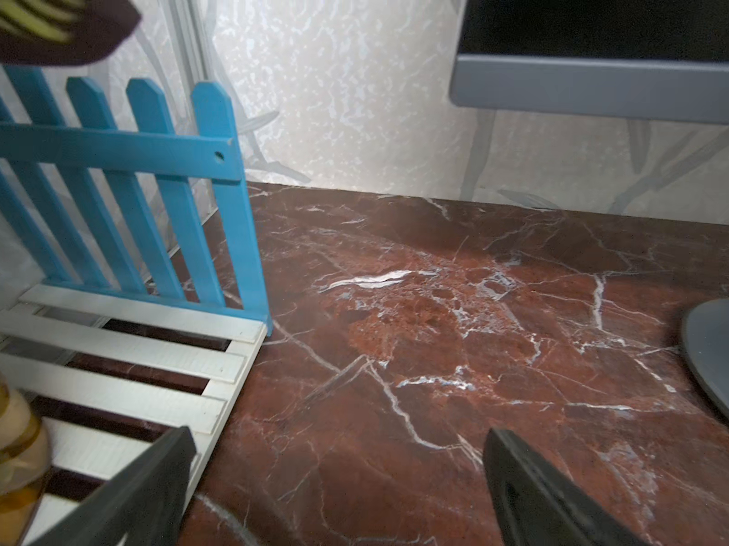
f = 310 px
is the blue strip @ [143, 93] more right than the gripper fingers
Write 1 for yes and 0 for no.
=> 0
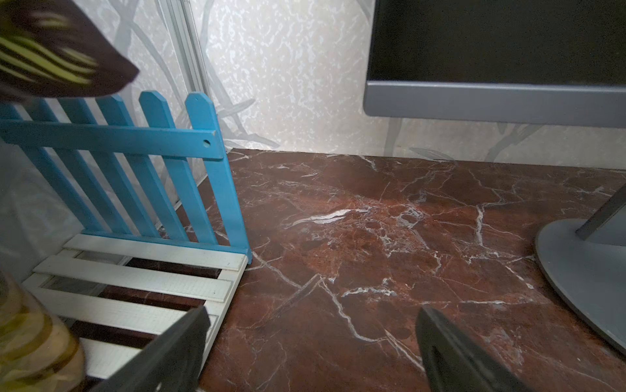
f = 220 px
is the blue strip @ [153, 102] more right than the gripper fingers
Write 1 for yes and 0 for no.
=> 0
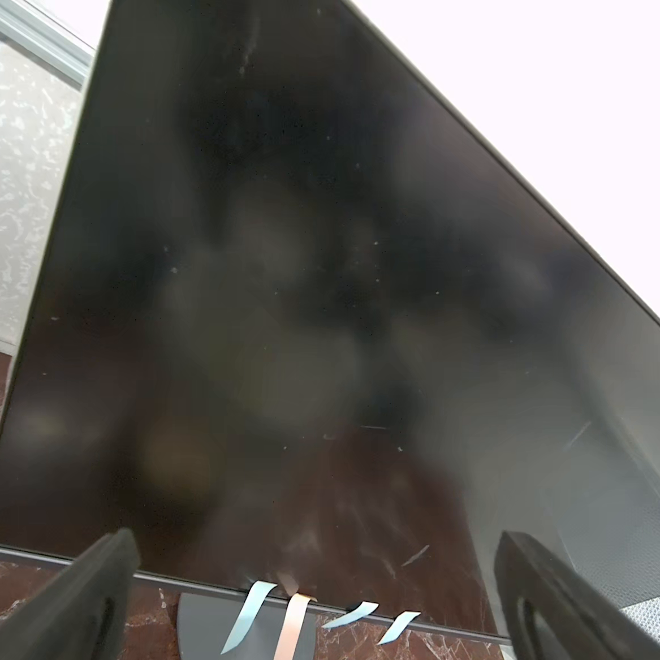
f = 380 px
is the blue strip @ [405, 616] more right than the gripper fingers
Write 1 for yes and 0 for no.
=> 1
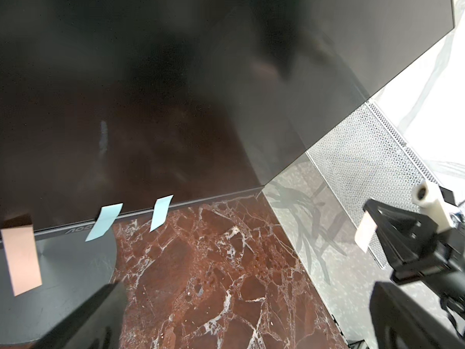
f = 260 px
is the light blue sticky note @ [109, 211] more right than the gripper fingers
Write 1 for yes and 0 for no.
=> 0
